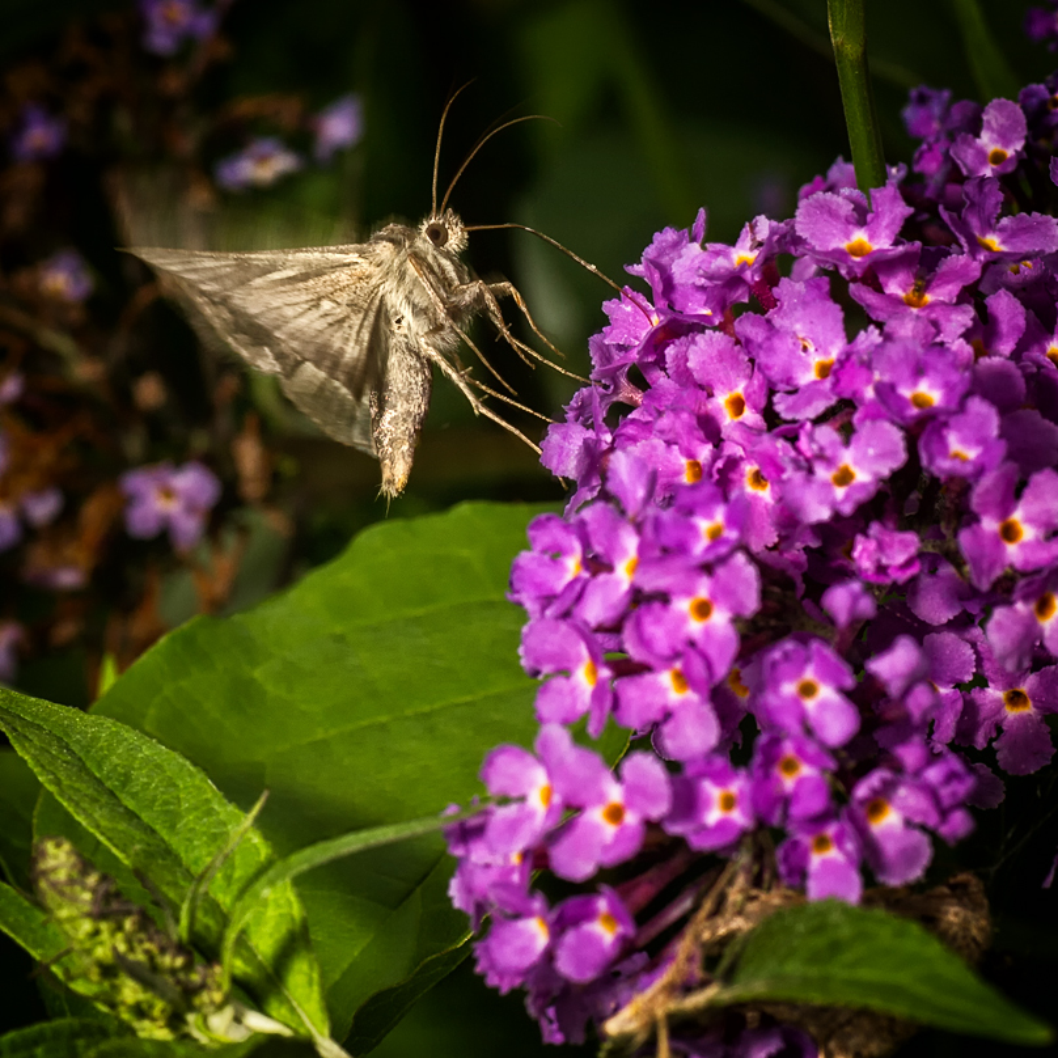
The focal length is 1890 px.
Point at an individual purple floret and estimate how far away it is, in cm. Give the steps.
Pixel: (605, 811)
Edge pixels: (559, 876), (646, 753)
Apparent size = sqrt((646 - 559)**2 + (876 - 753)**2) = 151 px
Physical size ~ 1.0 cm
Distance from the camera = focal length * physical size / apparent size = 1890 * 1.0 / 151 = 12.5 cm
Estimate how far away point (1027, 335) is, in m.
0.138
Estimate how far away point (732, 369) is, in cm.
13.8
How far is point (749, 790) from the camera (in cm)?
12.3
